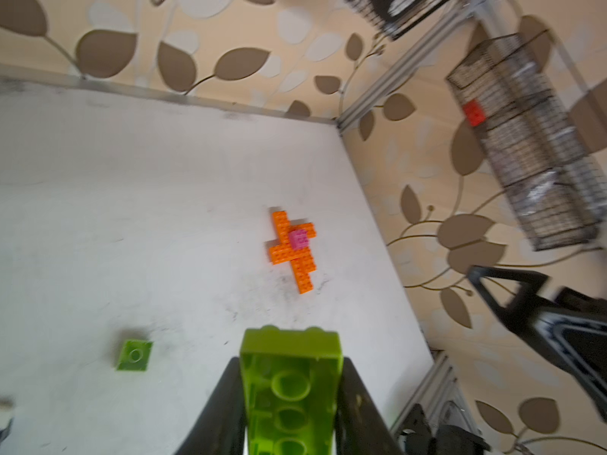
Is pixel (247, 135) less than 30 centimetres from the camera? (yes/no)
no
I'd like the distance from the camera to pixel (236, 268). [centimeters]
43 centimetres
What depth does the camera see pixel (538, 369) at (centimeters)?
62 centimetres
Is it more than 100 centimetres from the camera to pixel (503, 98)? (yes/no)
no
